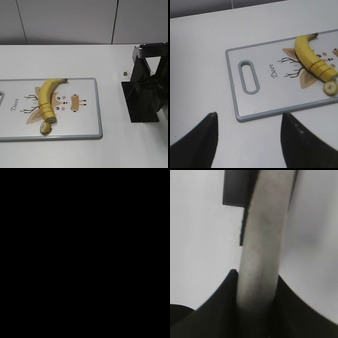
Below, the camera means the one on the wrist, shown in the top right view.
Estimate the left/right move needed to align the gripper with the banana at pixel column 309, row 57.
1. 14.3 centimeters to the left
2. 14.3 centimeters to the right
2

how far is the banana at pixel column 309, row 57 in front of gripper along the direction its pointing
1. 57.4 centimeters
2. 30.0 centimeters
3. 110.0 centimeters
2

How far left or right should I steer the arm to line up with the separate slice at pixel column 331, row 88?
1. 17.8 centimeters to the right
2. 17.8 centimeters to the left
1

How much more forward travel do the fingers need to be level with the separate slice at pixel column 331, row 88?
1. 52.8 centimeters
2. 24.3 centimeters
2

